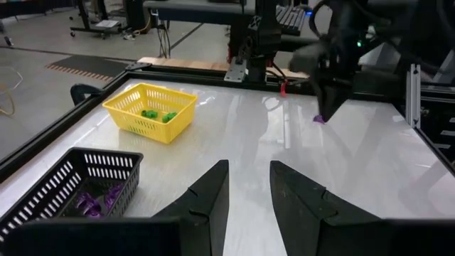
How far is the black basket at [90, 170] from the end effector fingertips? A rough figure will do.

33 cm

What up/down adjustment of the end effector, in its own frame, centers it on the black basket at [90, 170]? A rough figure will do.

12 cm down

